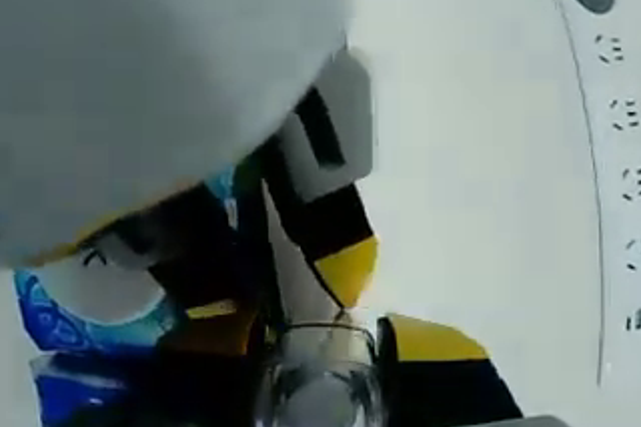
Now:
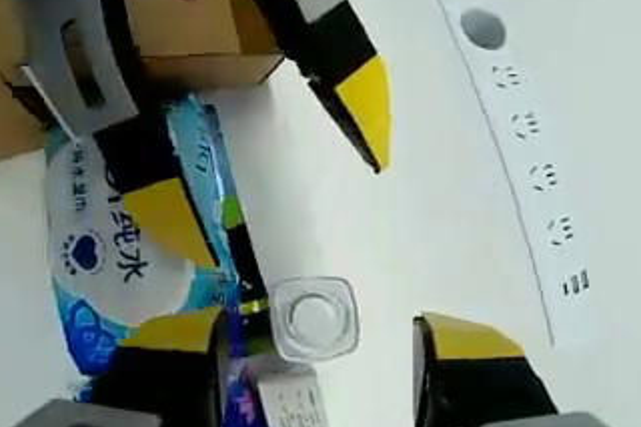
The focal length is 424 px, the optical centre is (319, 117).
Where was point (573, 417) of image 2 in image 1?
on the gripper
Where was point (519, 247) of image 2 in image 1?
[592, 266]
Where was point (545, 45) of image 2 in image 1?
out of view
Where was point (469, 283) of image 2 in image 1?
[528, 303]
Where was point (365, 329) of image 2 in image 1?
hidden
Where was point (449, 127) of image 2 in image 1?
[539, 102]
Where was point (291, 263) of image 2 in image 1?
hidden
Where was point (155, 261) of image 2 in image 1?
hidden
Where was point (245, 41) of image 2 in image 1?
out of view
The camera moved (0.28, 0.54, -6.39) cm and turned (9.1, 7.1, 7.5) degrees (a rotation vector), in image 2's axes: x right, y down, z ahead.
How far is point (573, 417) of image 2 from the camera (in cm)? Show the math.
Same point in image 1: it moves with the camera, so can't triangulate
Estimated depth: about 4.8 cm
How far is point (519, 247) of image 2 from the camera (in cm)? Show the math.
Same point in image 1: (592, 266)
Lens distortion: too large to triangulate
Estimated depth: about 25.9 cm
